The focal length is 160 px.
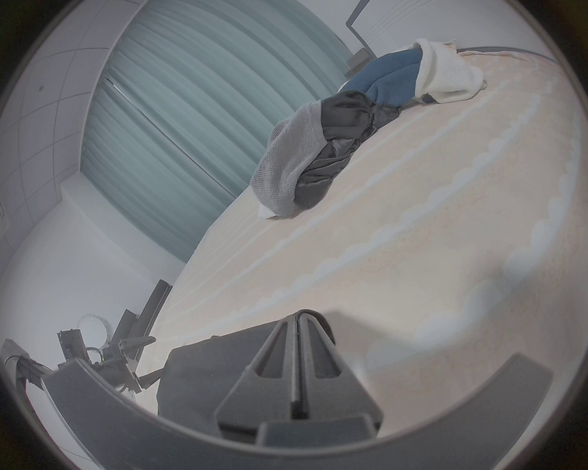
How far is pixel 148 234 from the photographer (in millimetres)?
1915

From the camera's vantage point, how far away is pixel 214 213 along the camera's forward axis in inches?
68.30

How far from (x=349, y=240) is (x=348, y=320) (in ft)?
0.23

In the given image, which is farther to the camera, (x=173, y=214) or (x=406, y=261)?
(x=173, y=214)

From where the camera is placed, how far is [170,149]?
4.072 feet

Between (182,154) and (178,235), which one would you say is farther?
(178,235)

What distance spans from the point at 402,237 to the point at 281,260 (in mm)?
137

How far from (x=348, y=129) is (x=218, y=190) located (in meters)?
1.62

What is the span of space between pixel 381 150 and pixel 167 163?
1.97m

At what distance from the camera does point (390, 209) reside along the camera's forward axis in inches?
4.92

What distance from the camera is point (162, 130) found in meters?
1.11

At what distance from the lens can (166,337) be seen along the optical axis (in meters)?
0.37

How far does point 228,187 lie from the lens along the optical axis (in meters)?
1.55

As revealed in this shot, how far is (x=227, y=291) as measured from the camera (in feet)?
0.82

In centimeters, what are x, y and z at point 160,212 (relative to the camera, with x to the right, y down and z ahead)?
(-175.7, -29.6, 169.7)

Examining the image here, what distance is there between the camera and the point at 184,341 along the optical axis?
0.845ft

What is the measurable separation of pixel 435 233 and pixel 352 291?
7.0 cm

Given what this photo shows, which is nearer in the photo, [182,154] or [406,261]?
[406,261]

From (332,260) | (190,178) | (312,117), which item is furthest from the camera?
(190,178)

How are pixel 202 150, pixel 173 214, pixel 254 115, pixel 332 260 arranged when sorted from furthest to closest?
pixel 173 214 → pixel 202 150 → pixel 254 115 → pixel 332 260

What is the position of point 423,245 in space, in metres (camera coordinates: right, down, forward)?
(0.086, 0.007, 0.087)

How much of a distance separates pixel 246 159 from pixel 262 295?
1.49 meters

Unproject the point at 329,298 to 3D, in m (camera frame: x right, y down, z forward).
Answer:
(0.028, 0.049, 0.115)
